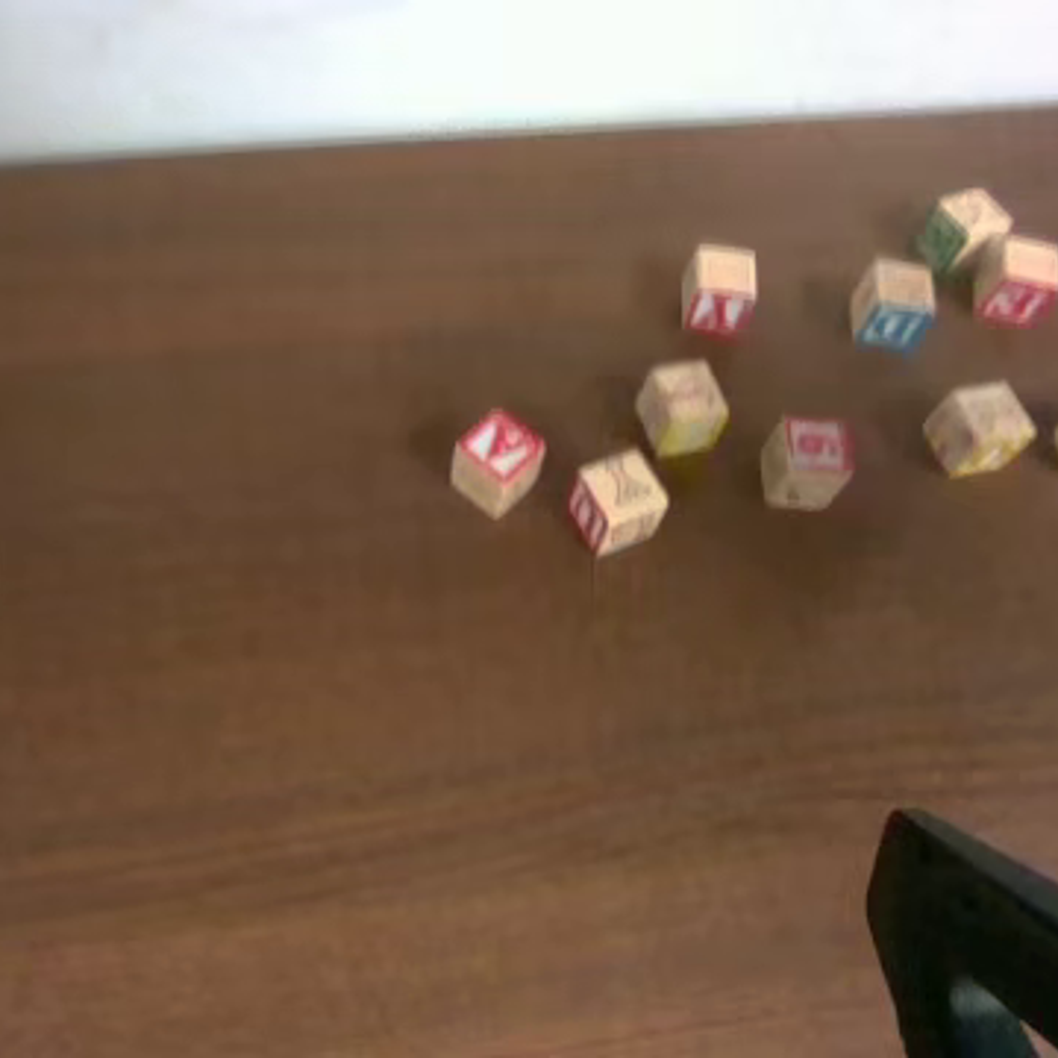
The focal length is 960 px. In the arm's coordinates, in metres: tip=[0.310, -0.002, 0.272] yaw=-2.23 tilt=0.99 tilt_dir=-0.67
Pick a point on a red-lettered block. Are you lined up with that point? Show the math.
Red-lettered block: at (498, 451)
Where the gripper would land if it went straight down: (379, 1032)
Offset right in the image ≈ 0.046 m
Offset up in the image ≈ 0.229 m
Image right, in the arm's axes = (cos(yaw), sin(yaw)) = (cos(-2.23), sin(-2.23)) = (-0.612, -0.790)
Image up, in the arm's axes = (-sin(yaw), cos(yaw)) = (0.790, -0.612)
Move = offset right * image right + offset up * image up = 0.046 * (-0.612, -0.790) + 0.229 * (0.790, -0.612) = (0.153, -0.176) m
Target = tip + move = (0.310, -0.002) + (0.153, -0.176) = (0.463, -0.178) m
Length of the move = sqrt(0.153^2 + (-0.176)^2) = 0.233 m
Lined up (within 0.02 m)? 0.233 >= 0.02, so no
